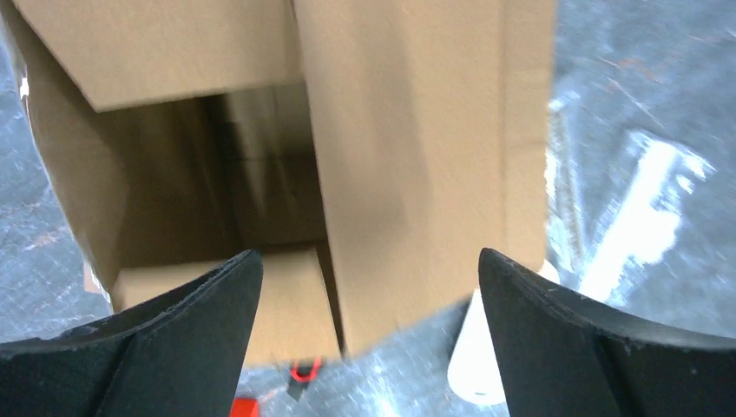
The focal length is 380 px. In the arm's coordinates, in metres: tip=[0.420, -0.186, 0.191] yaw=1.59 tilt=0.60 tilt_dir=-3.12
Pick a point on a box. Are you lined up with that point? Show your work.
Box: pixel (428, 73)
Going straight down, the gripper lands at: (369, 234)
Gap right in the image ~ 0.027 m
Gap up in the image ~ 0.071 m
Image right, in the arm's axes = (cos(yaw), sin(yaw)) = (cos(1.59), sin(1.59)) = (-0.019, 1.000)
Image up, in the arm's axes = (-sin(yaw), cos(yaw)) = (-1.000, -0.019)
Move = gap right * image right + gap up * image up = 0.027 * (-0.019, 1.000) + 0.071 * (-1.000, -0.019) = (-0.072, 0.026) m
New position = tip + move = (0.420, -0.186) + (-0.072, 0.026) = (0.348, -0.160) m
Distance to move = sqrt((-0.072)**2 + 0.026**2) = 0.077 m
Lined up (within 0.02 m)? 0.077 >= 0.02, so no
